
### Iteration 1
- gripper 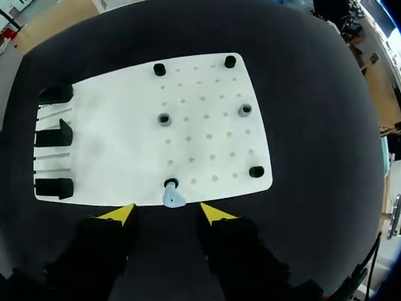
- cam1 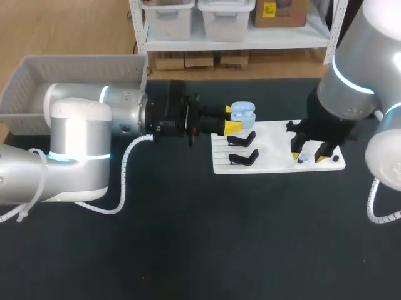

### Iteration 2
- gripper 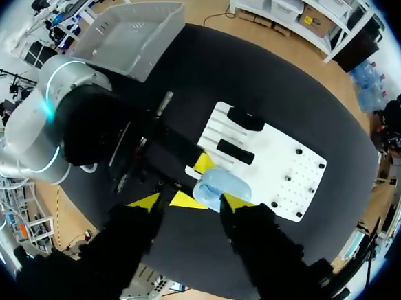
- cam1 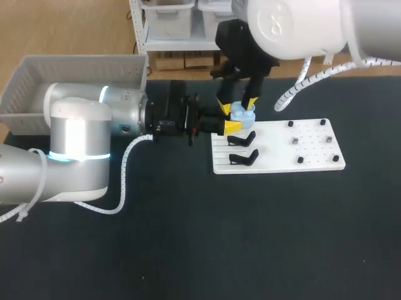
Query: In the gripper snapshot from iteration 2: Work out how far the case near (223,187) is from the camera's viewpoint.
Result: About 4.6 in
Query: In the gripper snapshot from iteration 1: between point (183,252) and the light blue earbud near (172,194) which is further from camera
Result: Point (183,252)
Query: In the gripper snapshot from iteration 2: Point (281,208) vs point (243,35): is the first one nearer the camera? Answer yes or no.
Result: Yes
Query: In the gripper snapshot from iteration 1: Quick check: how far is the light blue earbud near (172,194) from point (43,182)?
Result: About 6.0 in
